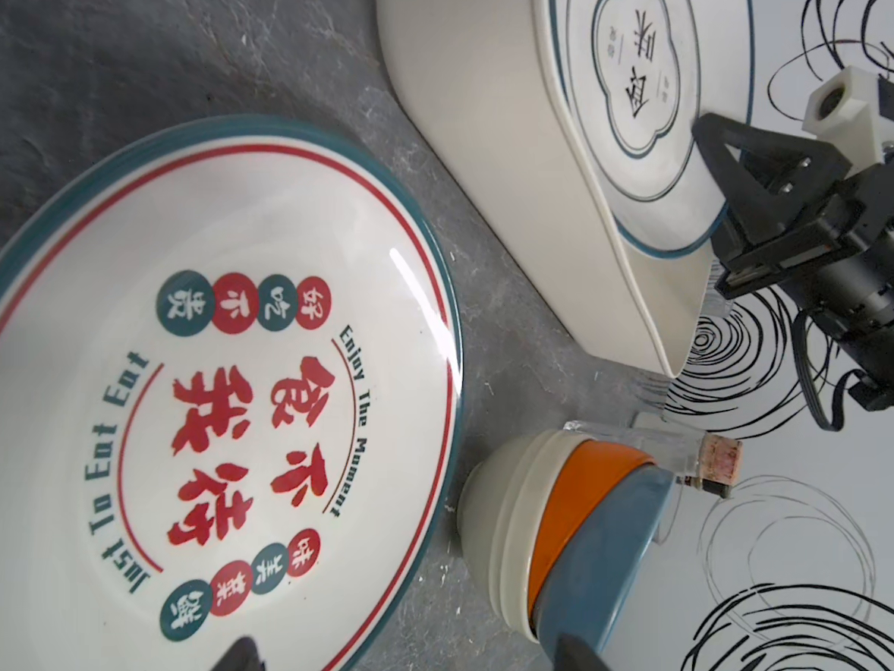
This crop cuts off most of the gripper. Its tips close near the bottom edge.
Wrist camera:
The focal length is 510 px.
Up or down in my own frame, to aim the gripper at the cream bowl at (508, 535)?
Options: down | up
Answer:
down
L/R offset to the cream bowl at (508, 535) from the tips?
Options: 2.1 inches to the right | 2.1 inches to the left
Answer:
2.1 inches to the right
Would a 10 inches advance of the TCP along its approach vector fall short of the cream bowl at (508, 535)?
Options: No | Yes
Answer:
No
